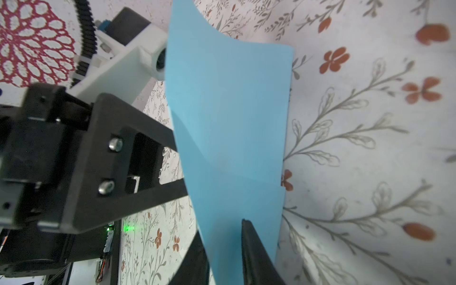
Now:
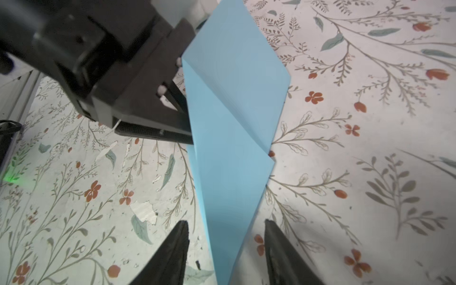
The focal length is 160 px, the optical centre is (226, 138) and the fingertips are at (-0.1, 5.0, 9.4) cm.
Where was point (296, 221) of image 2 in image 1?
[340, 282]
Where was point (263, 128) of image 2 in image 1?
[267, 145]
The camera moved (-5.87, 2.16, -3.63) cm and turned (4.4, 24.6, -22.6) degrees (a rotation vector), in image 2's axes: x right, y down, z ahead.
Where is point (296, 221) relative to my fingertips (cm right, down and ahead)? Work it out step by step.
Same point in image 1: (340, 282)
Lens distortion: small
Corrected for the turn = (340, 282) rotated by (-4.4, -24.6, 22.6) degrees = (204, 306)
Shift in x = 204 - 296 = -92 px
Pixels from centre = 204 - 226 = -22 px
Depth = (focal length * move right - pixels from centre * move ahead) / shift = (160 * (-5.87) - (-22) * (-3.63)) / (-92) = (-939.2 - 79.86) / (-92) = -1019.06 / (-92) = 11.1 cm
Right of the camera ≈ 4.8 cm
Down from the camera ≈ 5.4 cm
From the fingertips = (right, down, depth) - fingertips = (4.8, 5.4, 11.1) - (-0.1, 5.0, 9.4) = (4.9, 0.4, 1.7) cm
If I closed now, would that point be between the fingertips? maybe
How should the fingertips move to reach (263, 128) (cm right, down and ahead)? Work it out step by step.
Same point in image 1: (267, 145)
Lens distortion: small
Corrected for the turn = (267, 145) rotated by (-4.4, -24.6, 22.6) degrees = (191, 159)
Shift in x = 191 - 263 = -72 px
Pixels from centre = 191 - 226 = -35 px
Depth = (focal length * move right - pixels from centre * move ahead) / shift = (160 * (-5.87) - (-35) * (-3.63)) / (-72) = (-939.2 - 127.05) / (-72) = -1066.25 / (-72) = 14.8 cm
Right of the camera = (x - centre x) * depth / focal length = (263 - 226) * 14.8 / 160 = 3.4 cm
Down from the camera = (y - centre y) * depth / focal length = (128 - 138) * 14.8 / 160 = -0.9 cm
From the fingertips = (right, down, depth) - fingertips = (3.4, -0.9, 14.8) - (-0.1, 5.0, 9.4) = (3.5, -5.9, 5.4) cm
If I closed now, would that point be between the fingertips? no
